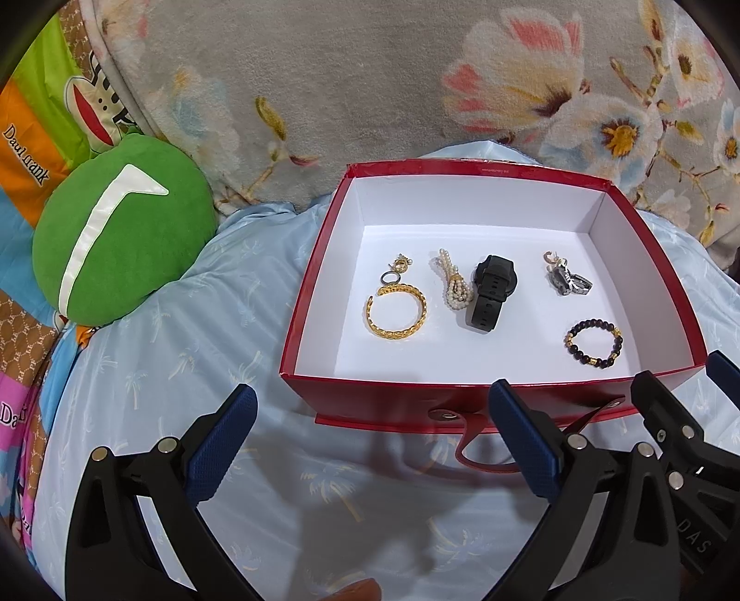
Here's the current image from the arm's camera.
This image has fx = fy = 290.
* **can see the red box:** Y.
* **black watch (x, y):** (491,291)
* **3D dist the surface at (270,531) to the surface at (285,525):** 1.4 cm.
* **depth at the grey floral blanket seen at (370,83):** 25.8 cm.
